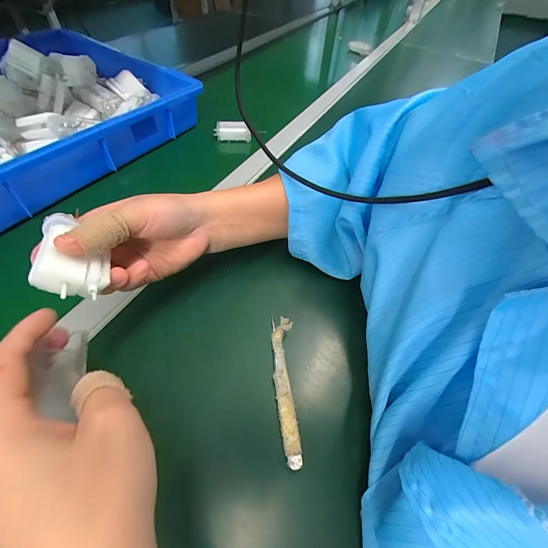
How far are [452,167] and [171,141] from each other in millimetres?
447

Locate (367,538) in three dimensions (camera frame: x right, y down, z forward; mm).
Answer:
(58, 165, 174)

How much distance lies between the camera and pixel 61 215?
19.4 centimetres

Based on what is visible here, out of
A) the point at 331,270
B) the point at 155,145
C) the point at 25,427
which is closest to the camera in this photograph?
the point at 25,427

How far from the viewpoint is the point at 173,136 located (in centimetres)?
48.5

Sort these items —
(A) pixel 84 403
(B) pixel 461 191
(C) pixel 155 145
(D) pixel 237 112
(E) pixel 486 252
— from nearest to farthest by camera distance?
(A) pixel 84 403 < (E) pixel 486 252 < (B) pixel 461 191 < (C) pixel 155 145 < (D) pixel 237 112

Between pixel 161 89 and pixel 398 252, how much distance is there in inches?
20.77

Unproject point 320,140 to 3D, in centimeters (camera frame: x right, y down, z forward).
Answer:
(5.5, -15.9, 33.2)

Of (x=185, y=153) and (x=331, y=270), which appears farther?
(x=185, y=153)

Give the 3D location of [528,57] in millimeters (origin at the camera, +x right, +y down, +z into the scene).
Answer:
(159, -135, 175)

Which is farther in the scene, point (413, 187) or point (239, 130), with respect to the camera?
point (239, 130)

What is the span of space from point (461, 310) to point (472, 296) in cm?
1.0

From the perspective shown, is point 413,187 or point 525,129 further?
point 413,187

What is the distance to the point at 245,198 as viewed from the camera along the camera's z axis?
28.0cm

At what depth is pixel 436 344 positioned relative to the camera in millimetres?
179

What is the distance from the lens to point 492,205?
17.9 cm

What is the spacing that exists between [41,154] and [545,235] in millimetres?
446

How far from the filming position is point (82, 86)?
0.424m

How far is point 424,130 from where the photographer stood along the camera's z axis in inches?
8.53

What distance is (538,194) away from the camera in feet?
0.421

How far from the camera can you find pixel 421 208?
222 millimetres

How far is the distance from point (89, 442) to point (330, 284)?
0.250m

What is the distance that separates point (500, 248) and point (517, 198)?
4.9 cm
